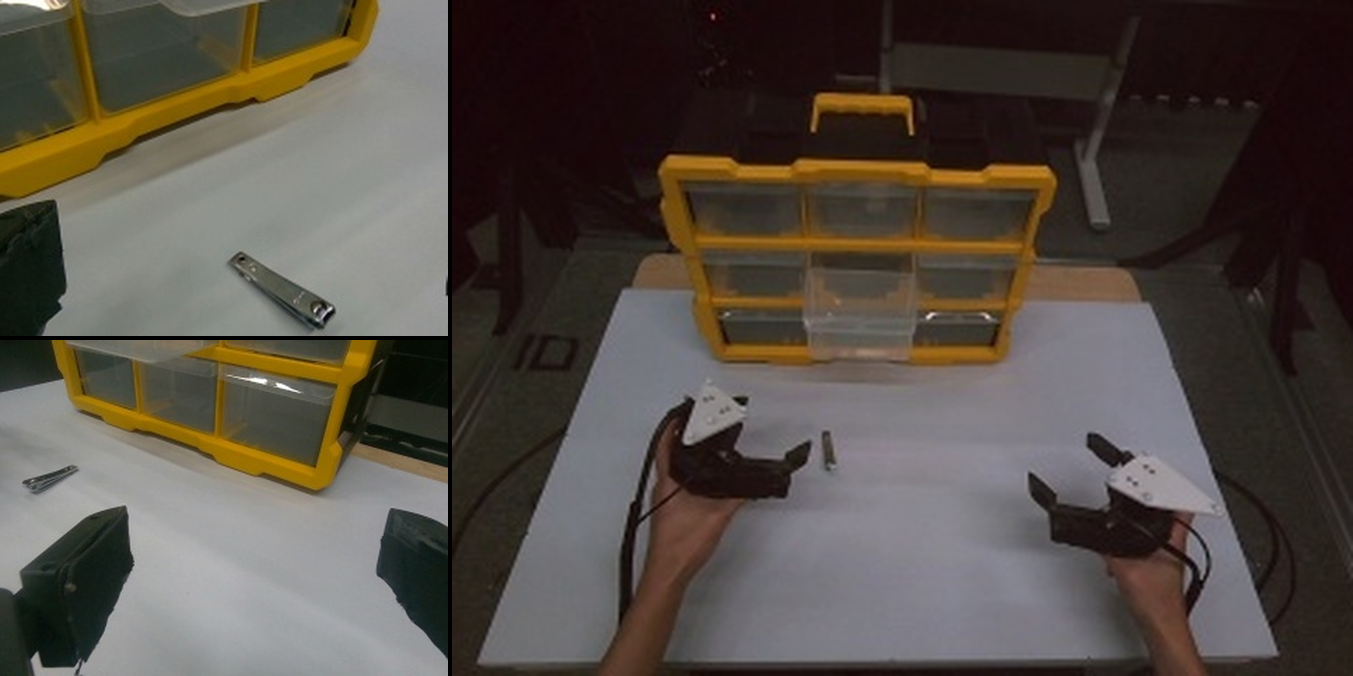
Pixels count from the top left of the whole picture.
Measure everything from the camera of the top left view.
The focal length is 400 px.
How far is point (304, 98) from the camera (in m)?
0.33
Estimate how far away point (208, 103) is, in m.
0.29
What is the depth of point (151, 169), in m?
0.26
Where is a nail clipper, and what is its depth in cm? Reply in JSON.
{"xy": [279, 289], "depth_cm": 19.5}
